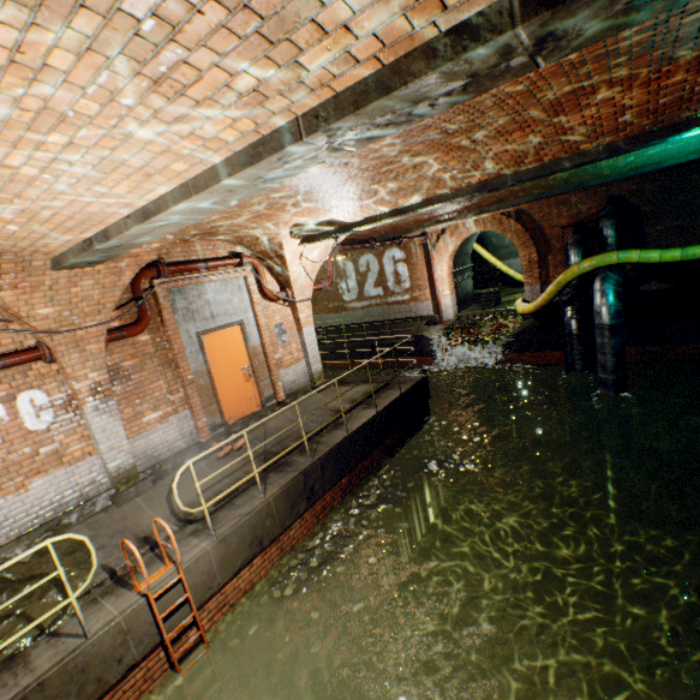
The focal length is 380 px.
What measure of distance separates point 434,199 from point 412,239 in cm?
903

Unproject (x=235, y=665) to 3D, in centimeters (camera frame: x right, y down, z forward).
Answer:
(-178, 496, 594)

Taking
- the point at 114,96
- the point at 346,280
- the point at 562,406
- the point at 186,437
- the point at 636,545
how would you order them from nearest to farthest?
the point at 114,96, the point at 186,437, the point at 636,545, the point at 562,406, the point at 346,280

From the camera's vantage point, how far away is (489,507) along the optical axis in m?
12.4

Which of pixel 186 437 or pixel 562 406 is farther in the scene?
pixel 562 406

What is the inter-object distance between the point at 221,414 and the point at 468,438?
1151 centimetres

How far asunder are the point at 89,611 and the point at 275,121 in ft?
19.8

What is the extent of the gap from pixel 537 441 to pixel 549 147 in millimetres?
12137

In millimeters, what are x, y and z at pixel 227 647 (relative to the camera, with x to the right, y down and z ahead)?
(-1882, 4592, 5845)

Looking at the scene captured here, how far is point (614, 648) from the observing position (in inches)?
310

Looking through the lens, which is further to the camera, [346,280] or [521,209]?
[346,280]

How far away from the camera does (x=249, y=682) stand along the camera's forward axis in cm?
612

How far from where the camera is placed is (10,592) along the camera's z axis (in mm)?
5060

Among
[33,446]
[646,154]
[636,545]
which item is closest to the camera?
[33,446]

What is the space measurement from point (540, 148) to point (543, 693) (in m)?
9.95

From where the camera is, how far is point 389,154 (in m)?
4.90

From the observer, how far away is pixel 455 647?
842 cm

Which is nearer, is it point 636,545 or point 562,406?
point 636,545

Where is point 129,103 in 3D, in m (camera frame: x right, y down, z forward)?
(-1.23, -1.37, 2.17)

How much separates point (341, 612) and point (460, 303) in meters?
16.2

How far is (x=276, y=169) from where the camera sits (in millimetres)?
2887

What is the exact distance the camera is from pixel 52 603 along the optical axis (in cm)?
487

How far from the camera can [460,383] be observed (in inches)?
643
